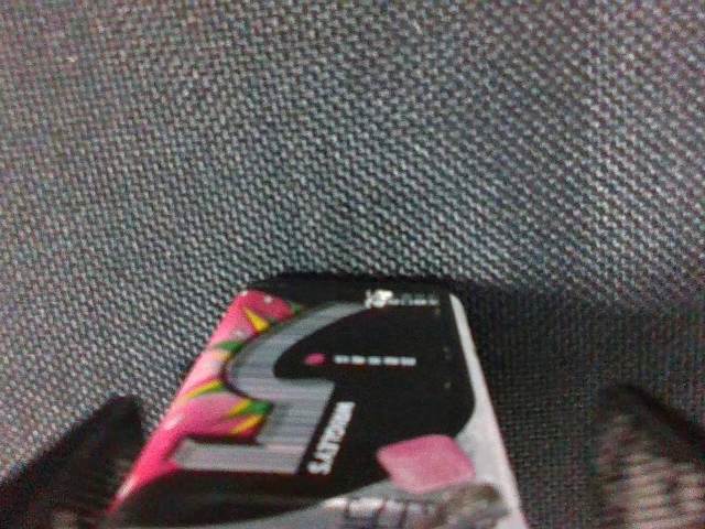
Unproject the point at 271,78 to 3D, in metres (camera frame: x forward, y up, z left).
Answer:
(0.116, 0.032, 0.014)

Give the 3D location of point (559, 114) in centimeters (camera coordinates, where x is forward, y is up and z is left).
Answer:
(11.7, 2.6, -3.5)

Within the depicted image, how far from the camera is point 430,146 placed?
119 millimetres

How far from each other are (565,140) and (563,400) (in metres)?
0.052

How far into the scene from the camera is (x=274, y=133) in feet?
0.392

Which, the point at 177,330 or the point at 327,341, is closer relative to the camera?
the point at 327,341

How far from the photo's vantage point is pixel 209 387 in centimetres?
8.8

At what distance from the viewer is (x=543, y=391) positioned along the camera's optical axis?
0.442 ft

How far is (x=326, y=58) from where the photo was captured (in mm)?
115

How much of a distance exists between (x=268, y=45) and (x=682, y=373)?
0.099 metres

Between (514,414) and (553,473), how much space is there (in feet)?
0.053

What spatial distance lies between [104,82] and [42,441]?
7.7 cm

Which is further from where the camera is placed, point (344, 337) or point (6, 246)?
point (6, 246)

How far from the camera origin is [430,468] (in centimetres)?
7.2

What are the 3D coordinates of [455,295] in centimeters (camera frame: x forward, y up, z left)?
(12.9, -0.6, -1.9)

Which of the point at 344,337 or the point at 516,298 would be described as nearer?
the point at 344,337

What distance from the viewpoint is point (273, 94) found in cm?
11.7

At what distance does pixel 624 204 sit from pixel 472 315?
0.034 m

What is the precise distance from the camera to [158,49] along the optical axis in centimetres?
11.6

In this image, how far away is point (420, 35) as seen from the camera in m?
0.113
